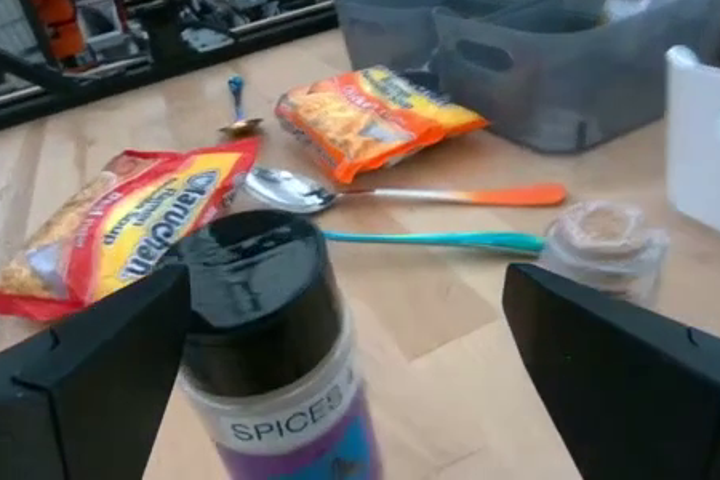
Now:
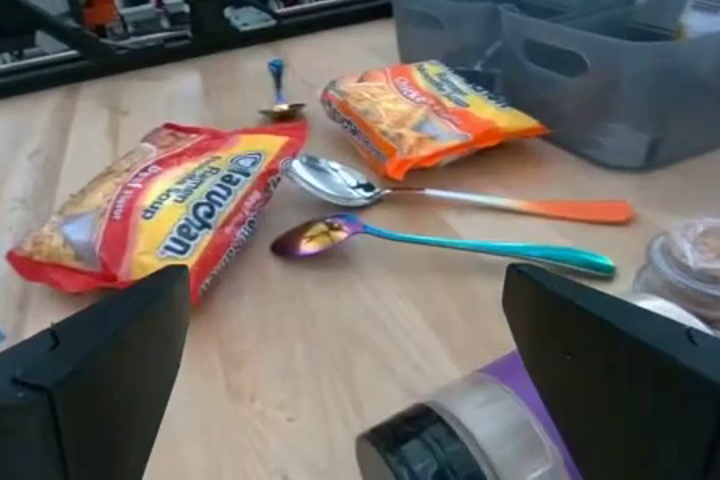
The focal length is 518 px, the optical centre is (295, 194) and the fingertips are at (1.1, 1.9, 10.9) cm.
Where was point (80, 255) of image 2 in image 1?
[48, 284]
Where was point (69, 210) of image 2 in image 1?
[36, 243]
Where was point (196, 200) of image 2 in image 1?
[154, 222]
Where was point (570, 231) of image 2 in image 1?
[510, 216]
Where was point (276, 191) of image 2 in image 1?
[232, 205]
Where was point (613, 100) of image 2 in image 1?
[540, 90]
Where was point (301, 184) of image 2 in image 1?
[256, 196]
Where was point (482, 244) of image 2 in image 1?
[429, 236]
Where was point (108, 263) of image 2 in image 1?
[74, 289]
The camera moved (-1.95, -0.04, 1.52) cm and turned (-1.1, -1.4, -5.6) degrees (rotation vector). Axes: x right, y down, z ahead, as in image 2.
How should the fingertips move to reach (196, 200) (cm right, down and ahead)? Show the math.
Same point in image 1: (154, 222)
Lens distortion: small
With the camera's turn undone = (154, 222) rotated by (1.1, 1.4, 5.6) degrees = (166, 199)
Shift in x = 166 - 196 = -30 px
Pixels from centre = 166 - 295 = -129 px
Depth = (focal length · move right - pixels from centre · move ahead) / shift = (518 · (-1.95) - (-129) · 1.52) / (-30) = (-1010.1 - (-196.08)) / (-30) = -814.02 / (-30) = 27.1 cm
Right of the camera = (x - centre x) · depth / focal length = (196 - 295) · 27.1 / 518 = -5.2 cm
Down from the camera = (y - centre y) · depth / focal length = (200 - 194) · 27.1 / 518 = 0.3 cm
Offset = (right, down, depth) - fingertips = (-5.2, 0.3, 27.1) - (1.1, 1.9, 10.9) = (-6.3, -1.6, 16.2) cm
Would the fingertips close on that exact spot? no
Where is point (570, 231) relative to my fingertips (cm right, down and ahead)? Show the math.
Same point in image 1: (510, 216)
Lens distortion: small
With the camera's turn undone = (510, 216) rotated by (1.1, 1.4, 5.6) degrees = (522, 228)
Shift in x = 522 - 570 = -48 px
Pixels from centre = 522 - 295 = 227 px
Depth = (focal length · move right - pixels from centre · move ahead) / shift = (518 · (-1.95) - 227 · 1.52) / (-48) = (-1010.1 - 345.04) / (-48) = -1355.14 / (-48) = 28.2 cm
Right of the camera ≈ 15.1 cm
Down from the camera ≈ 2.0 cm
Offset = (right, down, depth) - fingertips = (15.1, 2.0, 28.2) - (1.1, 1.9, 10.9) = (14.0, 0.1, 17.3) cm
Would the fingertips close on that exact spot? no
